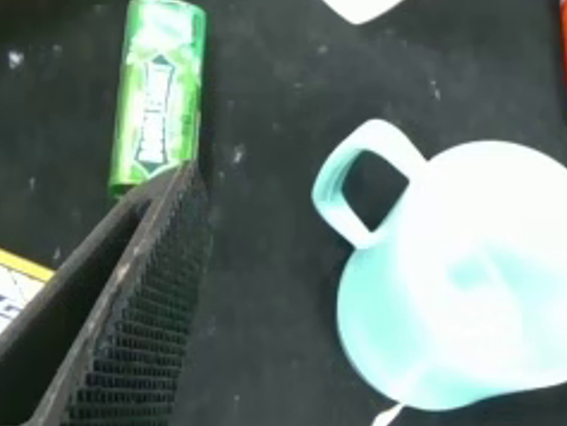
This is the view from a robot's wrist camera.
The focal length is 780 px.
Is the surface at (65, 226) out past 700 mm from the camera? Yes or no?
no

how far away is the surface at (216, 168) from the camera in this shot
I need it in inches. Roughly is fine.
13 in

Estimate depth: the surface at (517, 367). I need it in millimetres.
220 mm

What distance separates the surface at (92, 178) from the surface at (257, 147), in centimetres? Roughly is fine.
6 cm

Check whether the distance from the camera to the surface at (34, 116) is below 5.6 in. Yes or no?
no

